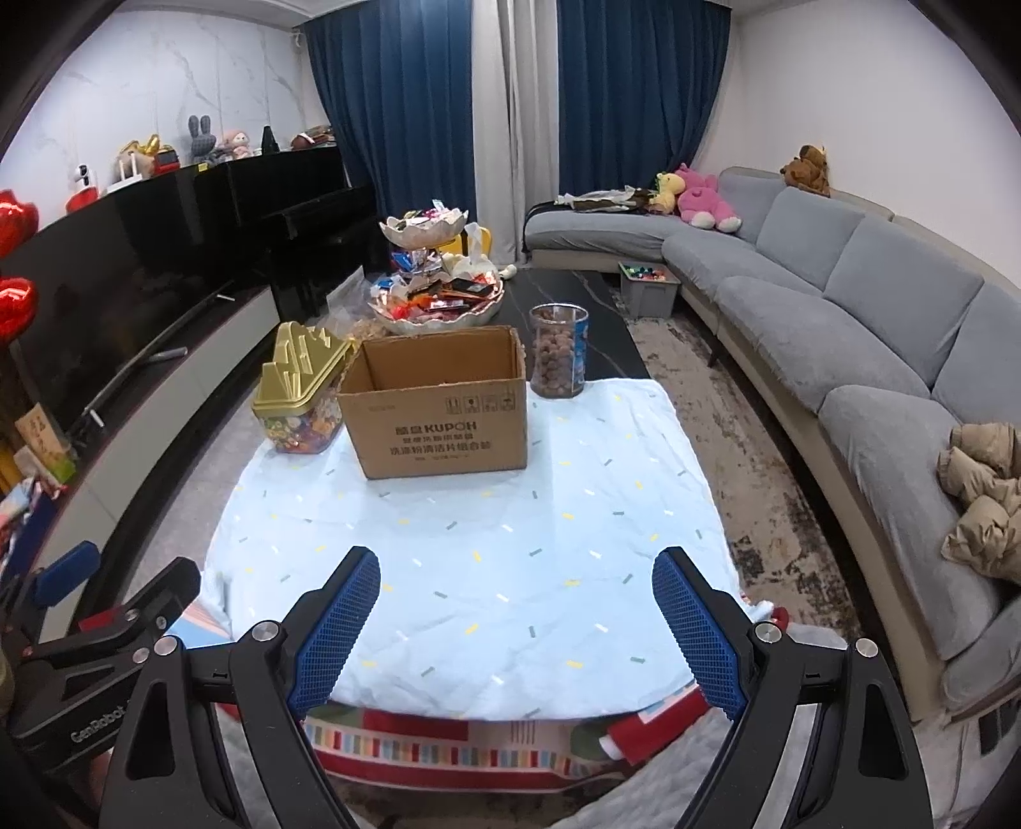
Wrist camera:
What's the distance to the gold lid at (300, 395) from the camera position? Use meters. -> 0.534 m
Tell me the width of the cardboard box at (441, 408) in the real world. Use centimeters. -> 23.0 cm
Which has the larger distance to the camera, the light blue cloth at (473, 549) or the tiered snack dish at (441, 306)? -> the tiered snack dish
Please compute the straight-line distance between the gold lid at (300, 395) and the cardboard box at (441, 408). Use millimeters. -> 250 mm
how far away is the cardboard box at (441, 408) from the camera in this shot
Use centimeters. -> 46.5 cm
